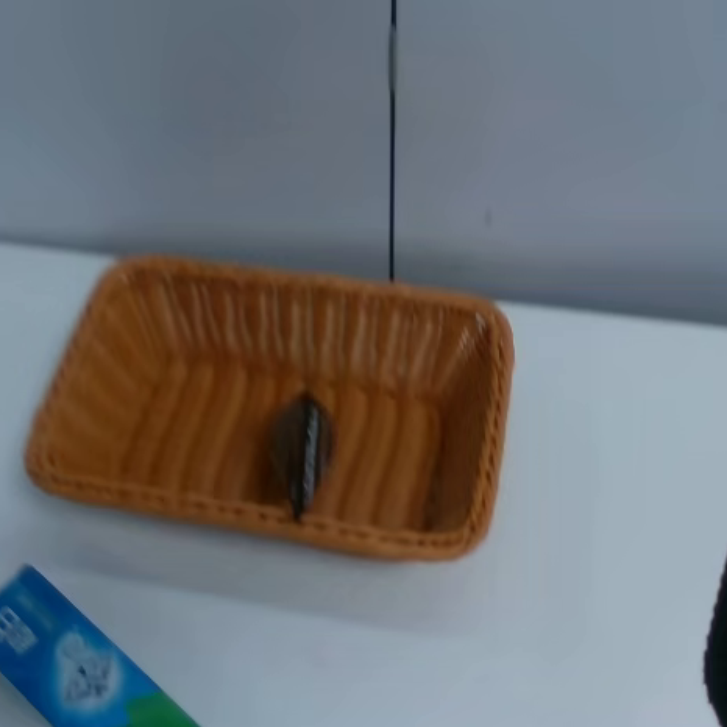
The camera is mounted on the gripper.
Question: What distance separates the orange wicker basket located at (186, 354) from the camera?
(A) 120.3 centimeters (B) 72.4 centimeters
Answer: (B) 72.4 centimeters

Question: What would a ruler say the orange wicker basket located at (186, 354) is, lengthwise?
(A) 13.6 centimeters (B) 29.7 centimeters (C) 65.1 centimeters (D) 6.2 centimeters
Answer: (B) 29.7 centimeters

